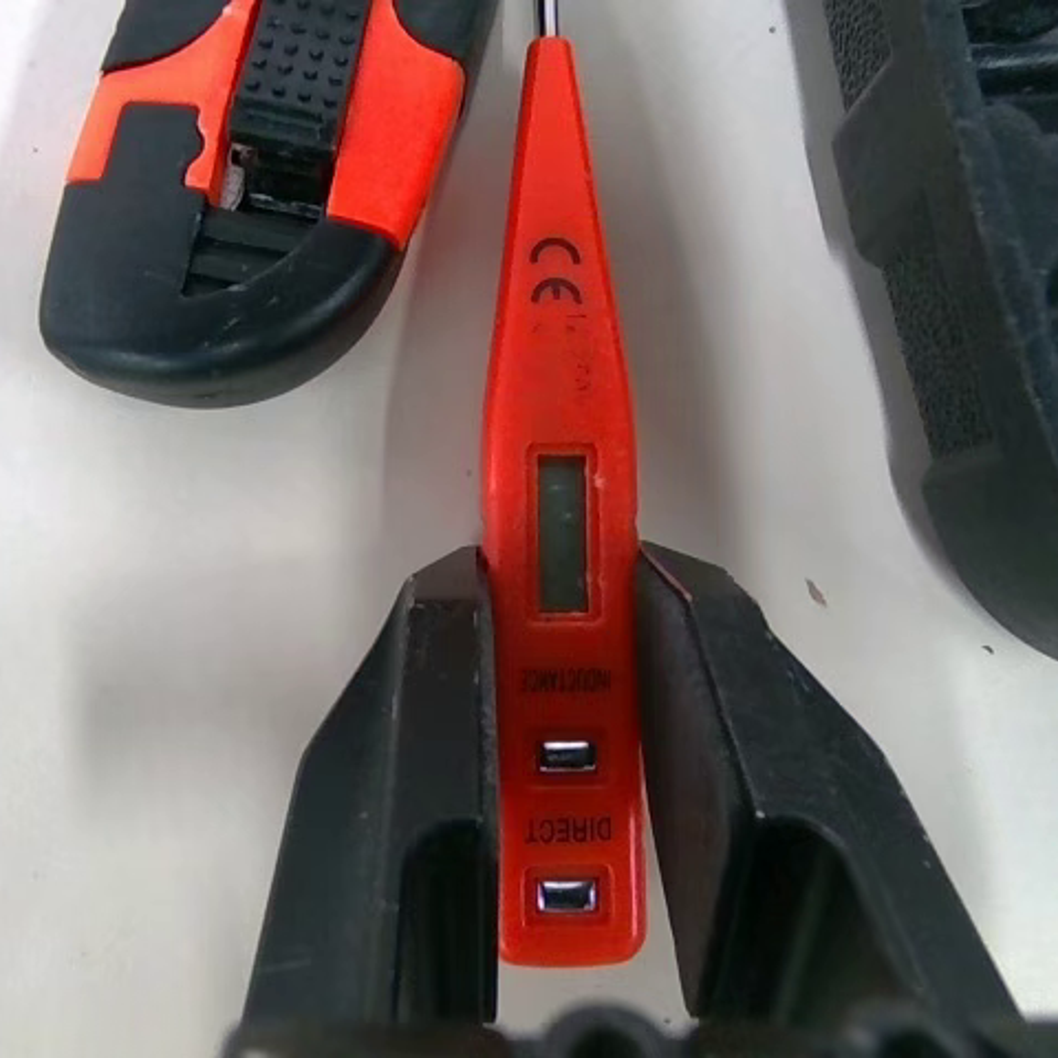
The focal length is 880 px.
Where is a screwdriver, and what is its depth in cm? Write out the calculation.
Position in the image: (558, 424)
Edge pixels: (484, 485), (636, 482)
Span in the image = √((636 − 484)² + (485 − 482)²) = 152 px
True span ≈ 1.6 cm
Depth = focal length × true span / span in the image = 880 × 1.6 / 152 = 9.3 cm
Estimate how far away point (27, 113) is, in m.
0.111
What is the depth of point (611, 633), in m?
0.090
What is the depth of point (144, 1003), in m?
0.095
